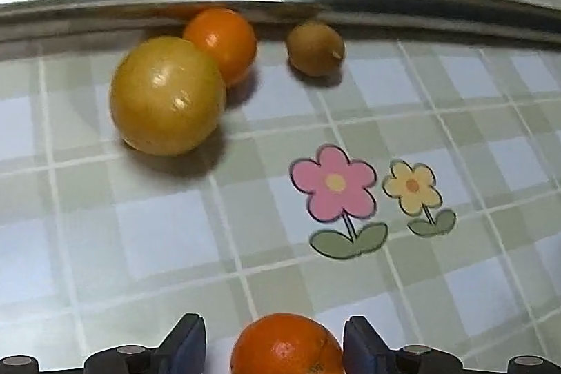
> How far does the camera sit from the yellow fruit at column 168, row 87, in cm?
17.9 centimeters
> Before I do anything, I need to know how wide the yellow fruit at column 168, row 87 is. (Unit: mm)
44 millimeters
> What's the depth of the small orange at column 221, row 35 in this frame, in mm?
207 millimeters
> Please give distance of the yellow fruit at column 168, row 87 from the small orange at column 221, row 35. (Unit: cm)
4.3 centimeters
